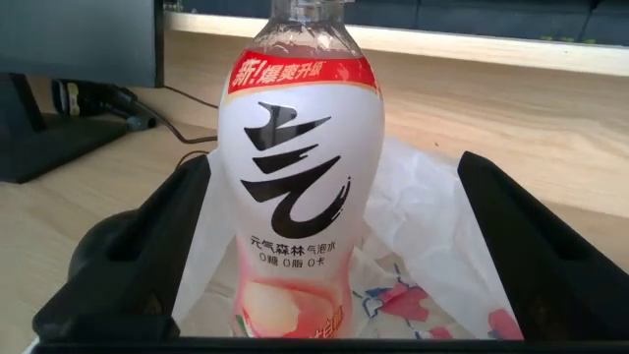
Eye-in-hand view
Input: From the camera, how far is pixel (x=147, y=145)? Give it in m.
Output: Approximately 0.471 m
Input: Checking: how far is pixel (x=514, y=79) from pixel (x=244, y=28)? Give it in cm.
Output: Approximately 30.2 cm
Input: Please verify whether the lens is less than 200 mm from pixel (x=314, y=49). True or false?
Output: True
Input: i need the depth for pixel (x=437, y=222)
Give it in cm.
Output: Approximately 26.0 cm
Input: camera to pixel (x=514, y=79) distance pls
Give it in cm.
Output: Approximately 35.6 cm
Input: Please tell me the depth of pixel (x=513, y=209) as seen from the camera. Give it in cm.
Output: Approximately 9.4 cm
